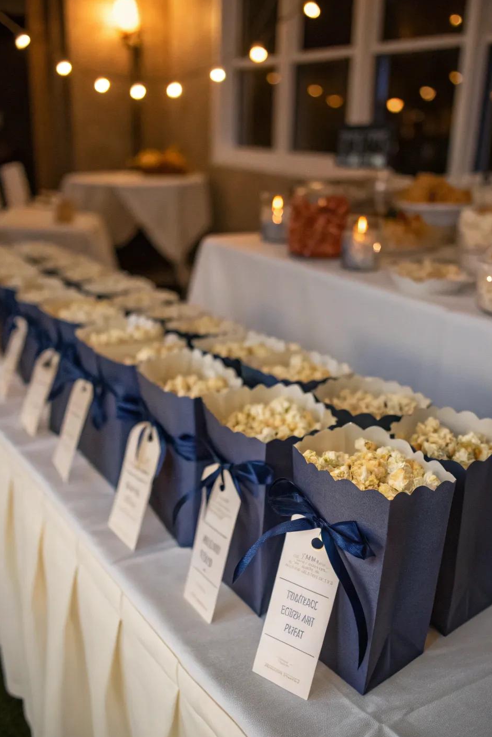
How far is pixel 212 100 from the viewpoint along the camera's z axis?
4649mm

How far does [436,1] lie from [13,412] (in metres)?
2.87

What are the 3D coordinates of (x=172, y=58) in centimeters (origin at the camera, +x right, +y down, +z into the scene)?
(-59, -248, 515)

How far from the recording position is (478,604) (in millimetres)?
751

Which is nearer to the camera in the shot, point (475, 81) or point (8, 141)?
point (475, 81)

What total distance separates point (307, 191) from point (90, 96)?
4.04 metres

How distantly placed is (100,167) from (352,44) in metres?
2.57

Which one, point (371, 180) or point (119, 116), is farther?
point (119, 116)

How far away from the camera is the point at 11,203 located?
469 cm

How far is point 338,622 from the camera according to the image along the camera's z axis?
634 mm

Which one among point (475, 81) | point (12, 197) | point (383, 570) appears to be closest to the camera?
point (383, 570)

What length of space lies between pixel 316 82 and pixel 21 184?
2.23 meters

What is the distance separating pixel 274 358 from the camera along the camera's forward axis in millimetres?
1025

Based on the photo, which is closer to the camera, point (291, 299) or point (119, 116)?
point (291, 299)

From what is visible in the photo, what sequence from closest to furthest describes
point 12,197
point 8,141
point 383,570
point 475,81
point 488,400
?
point 383,570
point 488,400
point 475,81
point 12,197
point 8,141

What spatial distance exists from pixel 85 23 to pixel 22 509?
4933 mm

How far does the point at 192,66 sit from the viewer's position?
4887 mm

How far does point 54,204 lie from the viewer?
3.78 metres

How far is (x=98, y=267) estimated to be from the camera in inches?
68.0

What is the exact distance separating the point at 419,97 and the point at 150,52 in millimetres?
2782

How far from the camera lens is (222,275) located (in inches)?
74.3

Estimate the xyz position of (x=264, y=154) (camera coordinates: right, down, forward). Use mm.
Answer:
(126, -1439, 4321)

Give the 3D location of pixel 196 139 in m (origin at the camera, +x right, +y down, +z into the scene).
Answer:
(-0.39, -1.78, 5.00)
